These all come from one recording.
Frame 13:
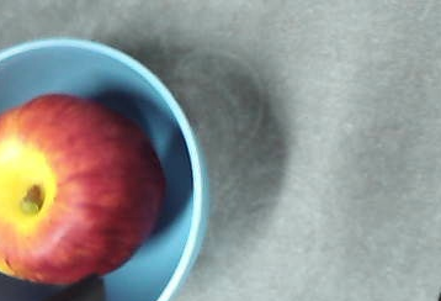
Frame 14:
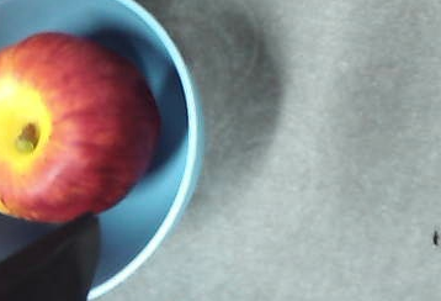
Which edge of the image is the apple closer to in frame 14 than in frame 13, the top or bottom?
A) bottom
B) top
B
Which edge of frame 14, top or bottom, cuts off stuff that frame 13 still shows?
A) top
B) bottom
A
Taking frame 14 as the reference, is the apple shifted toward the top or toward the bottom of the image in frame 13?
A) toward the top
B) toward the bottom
B
